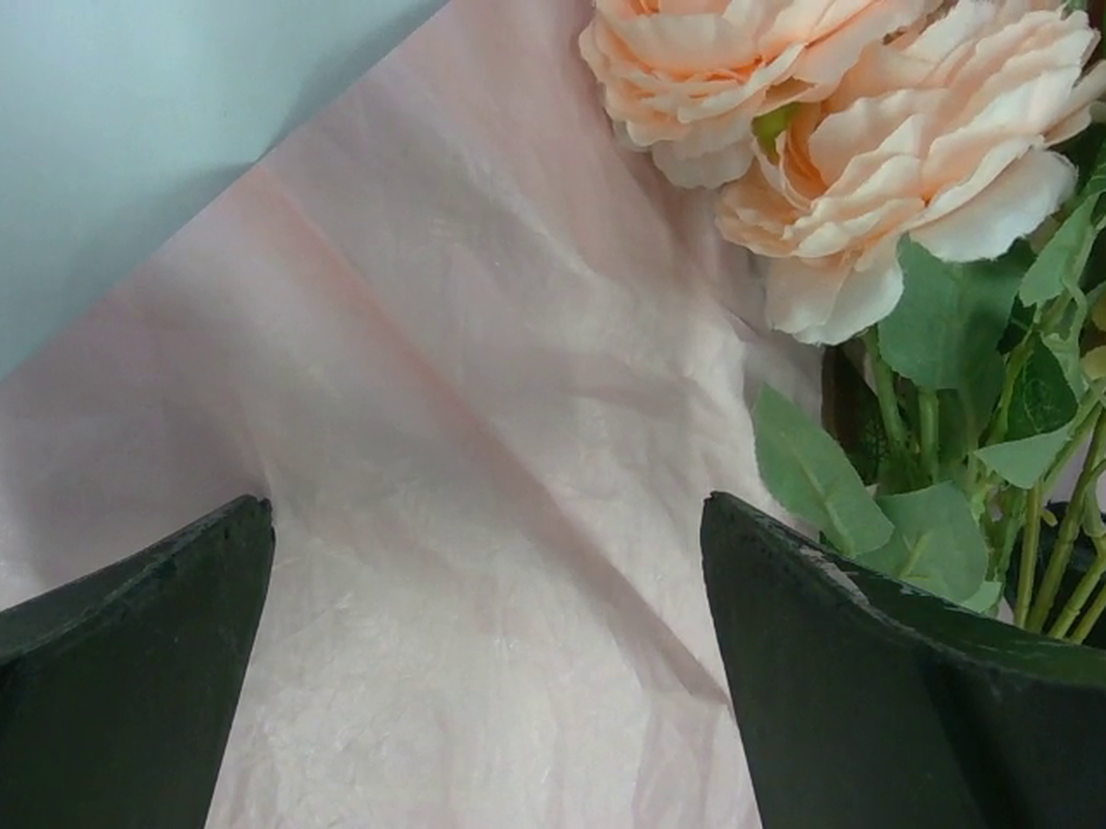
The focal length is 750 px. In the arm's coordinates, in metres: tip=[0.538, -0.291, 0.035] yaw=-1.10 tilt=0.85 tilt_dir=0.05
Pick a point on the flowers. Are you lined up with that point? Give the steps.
Flowers: pixel (887, 190)
Spot straight below the gripper: (451, 494)
Gap right in the image ≈ 0.063 m
Gap up in the image ≈ 0.060 m
Image right, in the arm's axes = (cos(yaw), sin(yaw)) = (cos(-1.10), sin(-1.10)) = (0.454, -0.891)
Image up, in the arm's axes = (-sin(yaw), cos(yaw)) = (0.891, 0.454)
Move = gap right · image right + gap up · image up = 0.063 · (0.454, -0.891) + 0.060 · (0.891, 0.454) = (0.082, -0.029) m
Goal = tip + move = (0.538, -0.291) + (0.082, -0.029) = (0.620, -0.320) m
Length of the move = √(0.082² + (-0.029)²) = 0.087 m
Lined up (within 0.02 m)? 0.087 ≥ 0.02, so no
